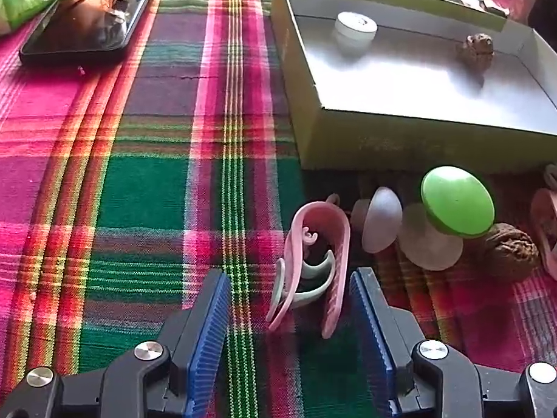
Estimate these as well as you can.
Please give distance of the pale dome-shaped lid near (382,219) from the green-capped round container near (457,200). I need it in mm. about 31mm
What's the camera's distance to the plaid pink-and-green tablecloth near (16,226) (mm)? about 126mm
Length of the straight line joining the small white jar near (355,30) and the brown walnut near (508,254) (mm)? about 159mm
